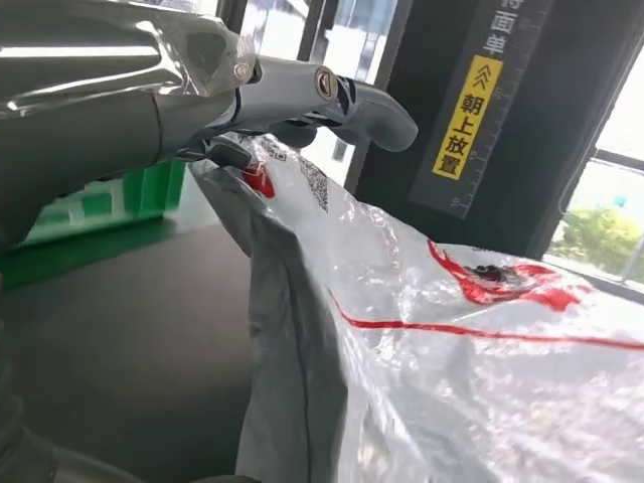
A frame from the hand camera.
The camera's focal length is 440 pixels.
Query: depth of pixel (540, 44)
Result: Roughly 30.3 centimetres.
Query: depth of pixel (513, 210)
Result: Roughly 34.2 centimetres.
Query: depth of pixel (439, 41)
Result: Roughly 32.2 centimetres.
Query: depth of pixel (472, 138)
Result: Roughly 33.5 centimetres.
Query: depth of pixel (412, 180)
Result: Roughly 35.8 centimetres.
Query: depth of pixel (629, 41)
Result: Roughly 28.9 centimetres.
